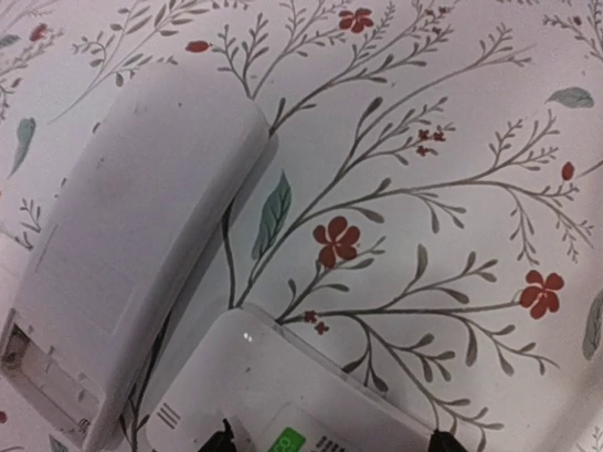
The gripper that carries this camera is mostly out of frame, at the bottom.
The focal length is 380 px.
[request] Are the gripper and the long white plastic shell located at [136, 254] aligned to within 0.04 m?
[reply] No.
